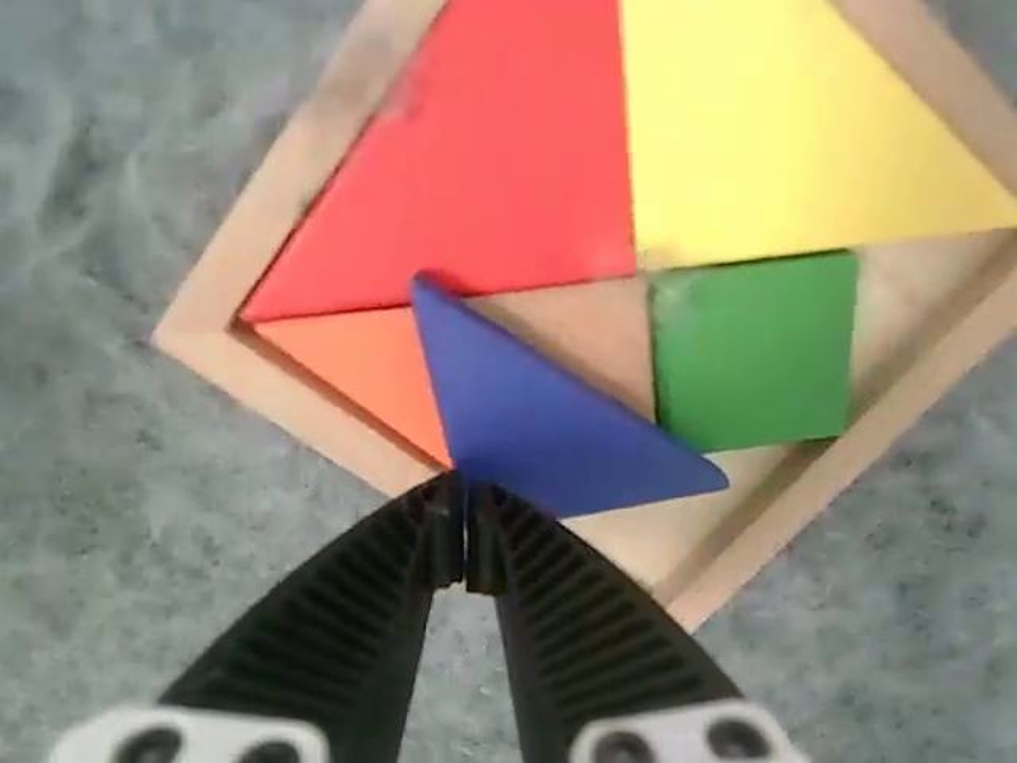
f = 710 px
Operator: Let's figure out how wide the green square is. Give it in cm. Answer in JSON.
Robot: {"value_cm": 3.6}
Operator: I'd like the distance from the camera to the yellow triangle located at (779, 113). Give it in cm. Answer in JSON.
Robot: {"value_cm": 11.9}
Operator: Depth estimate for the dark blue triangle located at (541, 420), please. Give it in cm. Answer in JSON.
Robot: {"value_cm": 12.9}
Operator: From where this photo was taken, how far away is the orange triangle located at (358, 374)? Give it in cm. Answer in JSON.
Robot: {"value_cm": 13.0}
